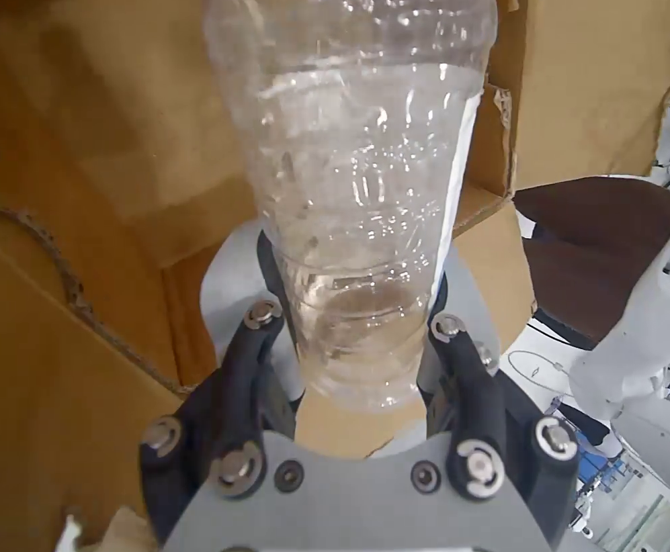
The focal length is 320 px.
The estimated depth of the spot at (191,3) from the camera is 220mm.
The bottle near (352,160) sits 72mm from the camera.
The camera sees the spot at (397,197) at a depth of 78mm.
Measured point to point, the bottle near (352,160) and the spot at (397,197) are 15mm apart.
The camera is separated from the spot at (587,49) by 183mm.
